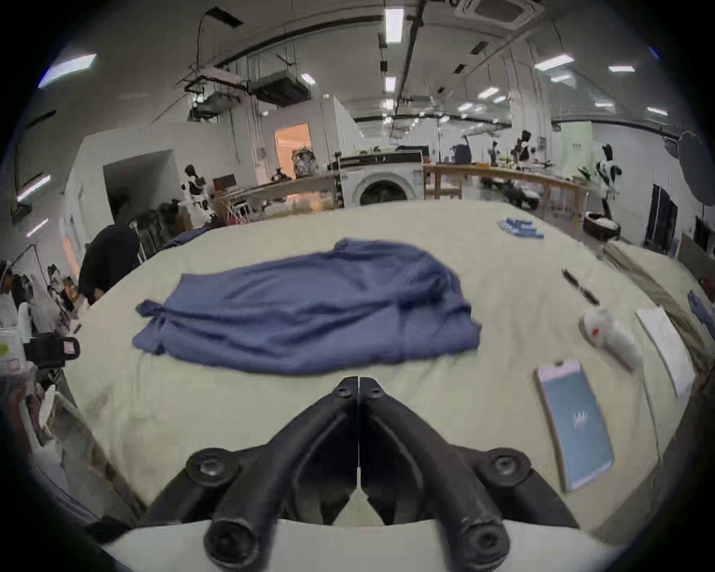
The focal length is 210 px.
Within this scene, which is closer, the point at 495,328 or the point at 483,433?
the point at 483,433

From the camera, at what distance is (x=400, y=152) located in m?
1.28

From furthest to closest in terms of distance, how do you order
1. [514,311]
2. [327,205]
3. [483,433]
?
[327,205] > [514,311] > [483,433]

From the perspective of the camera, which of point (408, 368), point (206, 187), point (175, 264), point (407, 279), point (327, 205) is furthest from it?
point (206, 187)

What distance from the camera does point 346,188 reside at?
1.44 meters

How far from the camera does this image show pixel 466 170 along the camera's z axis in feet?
4.18

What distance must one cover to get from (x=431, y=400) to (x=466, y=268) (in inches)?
11.31

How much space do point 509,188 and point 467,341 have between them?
4.42 meters

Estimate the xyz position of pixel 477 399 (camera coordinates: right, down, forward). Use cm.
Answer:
(12.2, 11.5, 17.3)

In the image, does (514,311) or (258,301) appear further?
(258,301)

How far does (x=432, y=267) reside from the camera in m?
0.35

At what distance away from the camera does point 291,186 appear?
153.0 centimetres

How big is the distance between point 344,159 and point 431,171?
2.077 ft

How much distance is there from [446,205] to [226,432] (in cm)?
103.3

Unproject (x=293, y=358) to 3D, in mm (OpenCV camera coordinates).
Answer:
(-79, 89, 245)

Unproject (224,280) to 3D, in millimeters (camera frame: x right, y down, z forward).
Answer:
(-323, -14, 450)

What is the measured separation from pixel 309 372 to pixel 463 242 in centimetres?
46.4

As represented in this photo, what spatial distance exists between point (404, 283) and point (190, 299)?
47.4 centimetres

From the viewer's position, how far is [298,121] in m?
4.95

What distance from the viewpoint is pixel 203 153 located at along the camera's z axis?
12.845ft

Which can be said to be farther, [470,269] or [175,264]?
[175,264]

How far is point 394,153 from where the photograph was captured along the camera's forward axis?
4.176 feet

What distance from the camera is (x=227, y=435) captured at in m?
0.16
